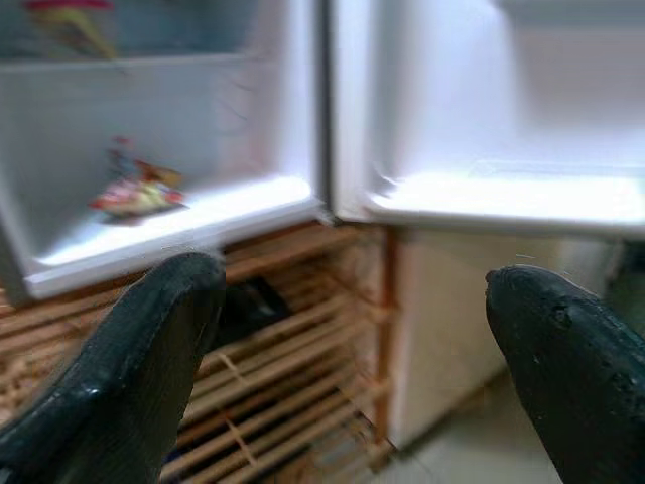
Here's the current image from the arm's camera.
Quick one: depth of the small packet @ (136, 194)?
Its depth is about 536mm.
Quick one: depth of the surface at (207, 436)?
Its depth is about 682mm.
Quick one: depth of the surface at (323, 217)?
Its depth is about 614mm.
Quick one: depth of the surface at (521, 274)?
Its depth is about 85mm.
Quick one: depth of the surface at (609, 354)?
Its depth is about 62mm.
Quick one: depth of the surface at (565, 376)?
Its depth is about 71mm.
